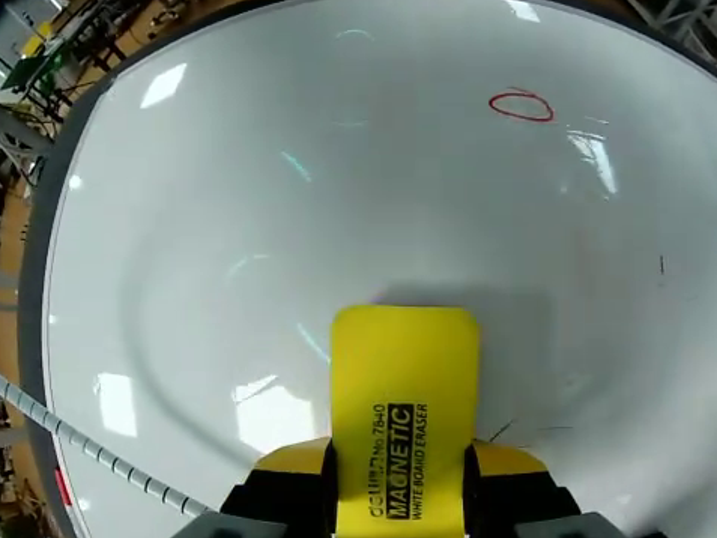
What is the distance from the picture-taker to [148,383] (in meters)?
0.14

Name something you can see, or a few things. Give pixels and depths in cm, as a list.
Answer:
- eraser [405,374]: 8.9 cm

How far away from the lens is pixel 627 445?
9.4 cm

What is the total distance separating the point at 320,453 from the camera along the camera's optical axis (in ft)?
0.27

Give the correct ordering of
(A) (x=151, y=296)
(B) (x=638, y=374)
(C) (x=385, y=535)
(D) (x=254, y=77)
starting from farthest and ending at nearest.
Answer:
(D) (x=254, y=77) > (A) (x=151, y=296) > (B) (x=638, y=374) > (C) (x=385, y=535)

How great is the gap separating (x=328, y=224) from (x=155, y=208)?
0.374ft

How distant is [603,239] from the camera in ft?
0.39

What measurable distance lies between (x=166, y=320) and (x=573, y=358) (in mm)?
199

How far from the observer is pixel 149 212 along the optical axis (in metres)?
0.16

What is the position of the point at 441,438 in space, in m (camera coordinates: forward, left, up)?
(0.084, -0.024, -0.051)

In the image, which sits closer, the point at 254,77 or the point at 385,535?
the point at 385,535

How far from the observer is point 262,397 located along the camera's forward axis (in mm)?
128

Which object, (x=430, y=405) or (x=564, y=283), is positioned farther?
(x=564, y=283)

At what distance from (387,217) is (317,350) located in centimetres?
6.4

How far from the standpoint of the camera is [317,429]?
121 millimetres

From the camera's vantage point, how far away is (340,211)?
14.0cm

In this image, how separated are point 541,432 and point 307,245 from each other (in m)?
0.13

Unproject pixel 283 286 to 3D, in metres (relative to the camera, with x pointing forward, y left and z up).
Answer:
(0.137, 0.033, -0.007)
